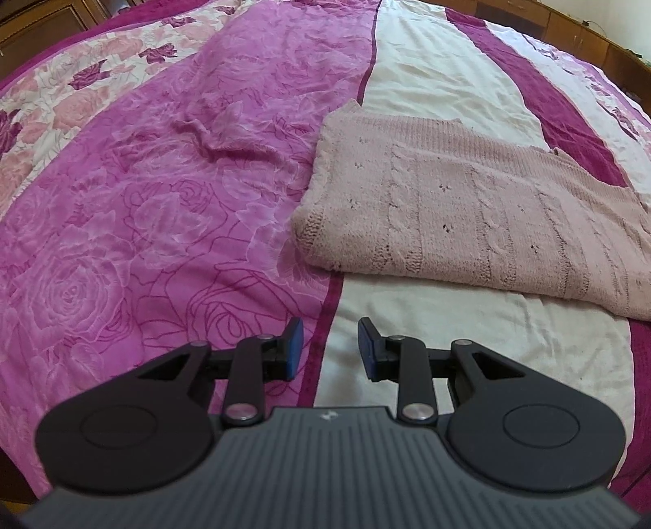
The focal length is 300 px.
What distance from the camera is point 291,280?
0.193 metres

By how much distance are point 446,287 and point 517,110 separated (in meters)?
0.401

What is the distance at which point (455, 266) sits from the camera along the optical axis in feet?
0.632

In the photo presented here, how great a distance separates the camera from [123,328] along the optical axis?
0.173 m

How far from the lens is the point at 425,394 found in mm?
65

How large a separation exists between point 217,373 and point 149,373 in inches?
0.92

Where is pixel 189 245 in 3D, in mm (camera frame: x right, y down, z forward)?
(-105, -4, 209)

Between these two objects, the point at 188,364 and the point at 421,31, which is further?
the point at 421,31

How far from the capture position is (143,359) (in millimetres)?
157

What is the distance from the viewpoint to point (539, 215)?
236 millimetres

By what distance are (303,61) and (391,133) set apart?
0.269 metres

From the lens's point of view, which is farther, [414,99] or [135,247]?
[414,99]

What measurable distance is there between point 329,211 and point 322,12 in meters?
0.921

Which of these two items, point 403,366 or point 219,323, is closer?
point 403,366

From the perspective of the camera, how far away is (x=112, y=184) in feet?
0.853

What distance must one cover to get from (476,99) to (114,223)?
50.4 centimetres

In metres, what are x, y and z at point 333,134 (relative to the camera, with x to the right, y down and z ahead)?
(0.003, -0.115, 0.283)

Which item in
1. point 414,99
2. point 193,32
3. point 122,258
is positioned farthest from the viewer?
point 193,32

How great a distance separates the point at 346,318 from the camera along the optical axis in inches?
7.15

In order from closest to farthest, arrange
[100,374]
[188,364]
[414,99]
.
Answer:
[188,364]
[100,374]
[414,99]

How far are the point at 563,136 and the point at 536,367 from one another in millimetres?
420

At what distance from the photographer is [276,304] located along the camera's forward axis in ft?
0.601

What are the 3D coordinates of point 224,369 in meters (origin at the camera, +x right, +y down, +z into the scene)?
(-0.034, 0.038, 0.088)
